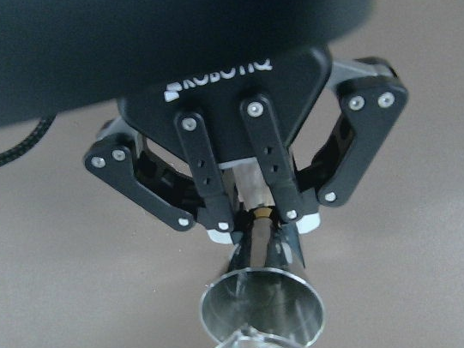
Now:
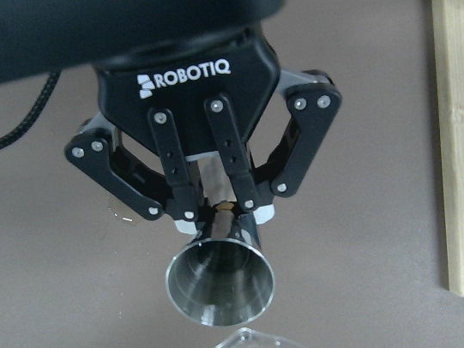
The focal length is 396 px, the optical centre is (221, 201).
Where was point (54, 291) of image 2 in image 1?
[85, 289]
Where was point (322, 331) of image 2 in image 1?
[368, 333]
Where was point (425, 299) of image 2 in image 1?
out of view
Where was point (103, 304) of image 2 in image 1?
[135, 303]
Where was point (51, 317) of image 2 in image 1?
[84, 315]
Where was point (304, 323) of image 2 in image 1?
[348, 325]
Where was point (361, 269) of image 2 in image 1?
[413, 268]
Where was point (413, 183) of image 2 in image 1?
out of view
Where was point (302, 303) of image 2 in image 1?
[347, 303]
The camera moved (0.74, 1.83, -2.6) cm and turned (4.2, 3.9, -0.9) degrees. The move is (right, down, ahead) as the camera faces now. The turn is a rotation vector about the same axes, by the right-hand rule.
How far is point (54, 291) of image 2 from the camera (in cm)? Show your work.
Match in image 1: (85, 289)
Lens distortion: small
With the camera's turn undone = (85, 289) rotated by (-4.2, -3.9, 0.9) degrees = (49, 320)
Shift in y = 320 - 291 = 29 px
Pixels from centre = 320 - 201 = 119 px
Depth = (focal length * move down - pixels from centre * move ahead) / shift = (396 * 1.83 - 119 * (-2.6)) / 29 = (724.68 - (-309.4)) / 29 = 1034.08 / 29 = 35.7 cm
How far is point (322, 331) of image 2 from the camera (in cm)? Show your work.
Match in image 1: (368, 333)
Lens distortion: small
With the camera's turn undone = (368, 333) rotated by (-4.2, -3.9, 0.9) degrees = (339, 365)
Shift in y = 365 - 331 = 34 px
Pixels from centre = 365 - 201 = 164 px
Depth = (focal length * move down - pixels from centre * move ahead) / shift = (396 * 1.83 - 164 * (-2.6)) / 34 = (724.68 - (-426.4)) / 34 = 1151.08 / 34 = 33.9 cm
